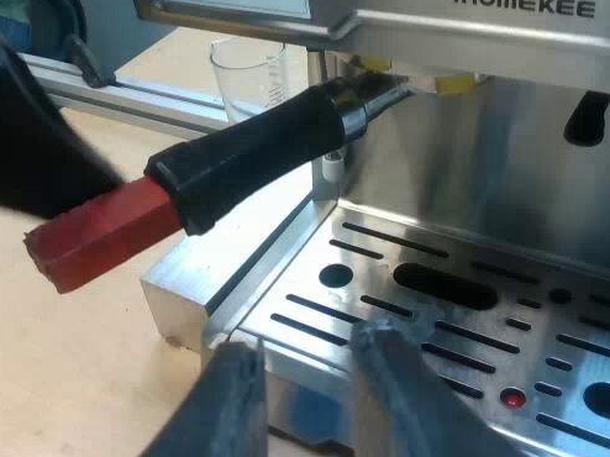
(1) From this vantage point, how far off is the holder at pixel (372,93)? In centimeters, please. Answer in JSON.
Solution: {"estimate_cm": 30}
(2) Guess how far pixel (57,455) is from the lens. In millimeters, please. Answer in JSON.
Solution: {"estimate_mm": 421}
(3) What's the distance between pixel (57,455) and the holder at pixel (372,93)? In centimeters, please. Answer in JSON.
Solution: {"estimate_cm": 27}
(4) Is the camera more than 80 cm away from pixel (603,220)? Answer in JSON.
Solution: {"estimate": false}
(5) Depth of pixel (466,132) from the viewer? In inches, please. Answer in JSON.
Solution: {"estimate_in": 15}
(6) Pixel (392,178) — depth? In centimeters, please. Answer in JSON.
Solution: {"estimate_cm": 43}
